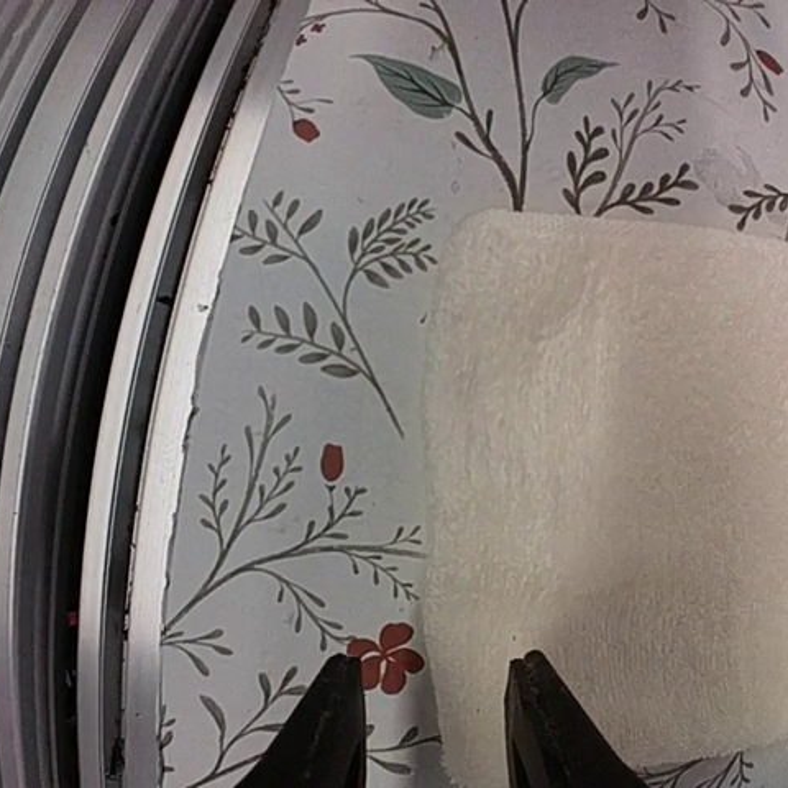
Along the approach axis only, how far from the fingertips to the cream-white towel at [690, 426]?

Still 1.7 in.

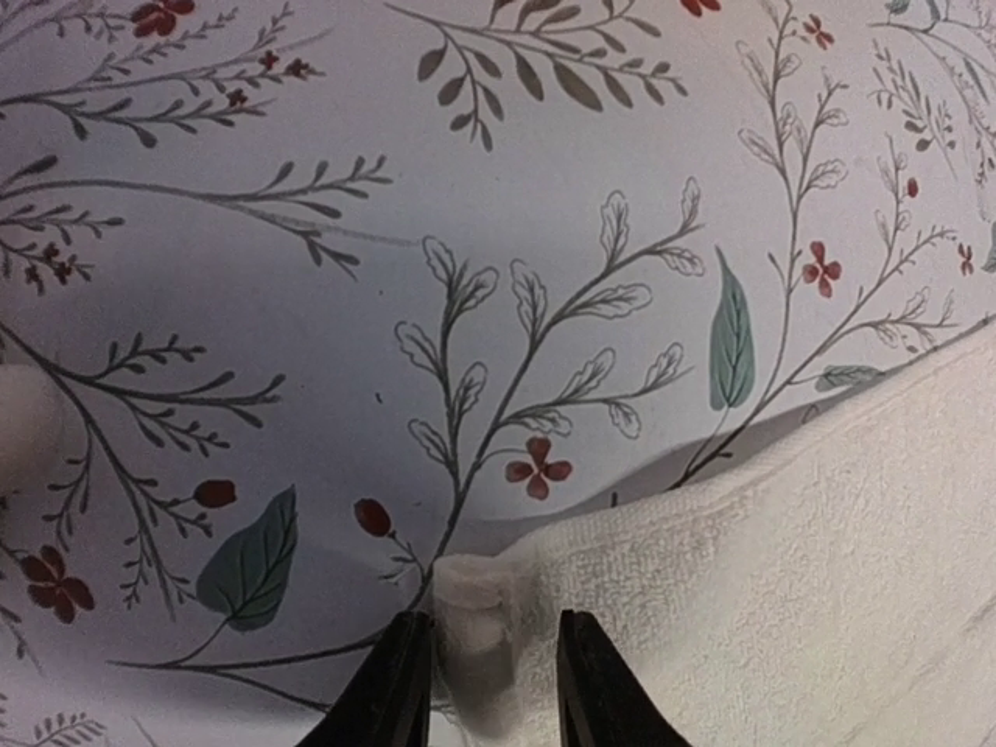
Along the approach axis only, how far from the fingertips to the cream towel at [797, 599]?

Still 0.6 in.

